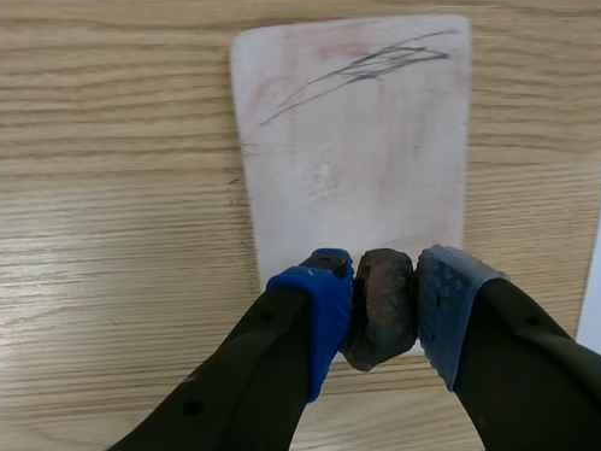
- Quick check: width of the white streak plate, in inches? Leave out the unit.
= 2
